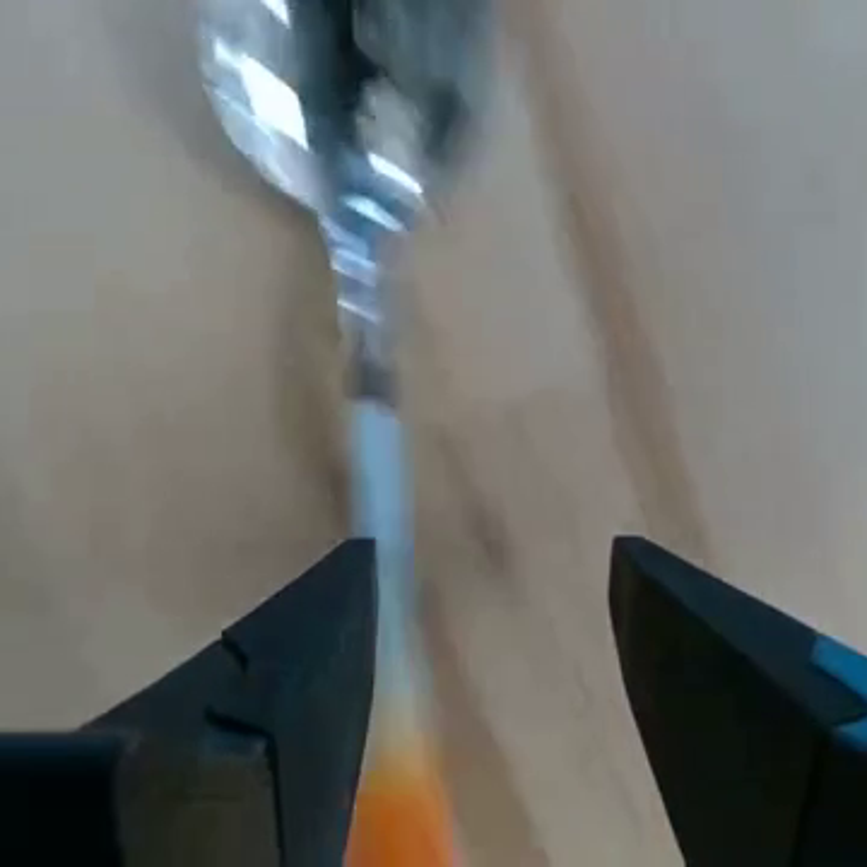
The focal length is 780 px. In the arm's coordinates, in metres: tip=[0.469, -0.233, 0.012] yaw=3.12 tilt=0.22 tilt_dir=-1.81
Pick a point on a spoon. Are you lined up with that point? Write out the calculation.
Spoon: at (343, 75)
Going straight down, the gripper lands at: (503, 564)
Offset right in the image ≈ -0.021 m
Offset up in the image ≈ 0.065 m
Image right, in the arm's axes = (cos(yaw), sin(yaw)) = (cos(3.12), sin(3.12)) = (-1.000, 0.022)
Image up, in the arm's axes = (-sin(yaw), cos(yaw)) = (-0.022, -1.000)
Move = offset right · image right + offset up · image up = -0.021 · (-1.000, 0.022) + 0.065 · (-0.022, -1.000) = (0.020, -0.065) m
Target = tip + move = (0.469, -0.233) + (0.020, -0.065) = (0.489, -0.298) m
Distance to move = √(0.020² + (-0.065)²) = 0.068 m
Lined up (within 0.02 m)? 0.068 ≥ 0.02, so no
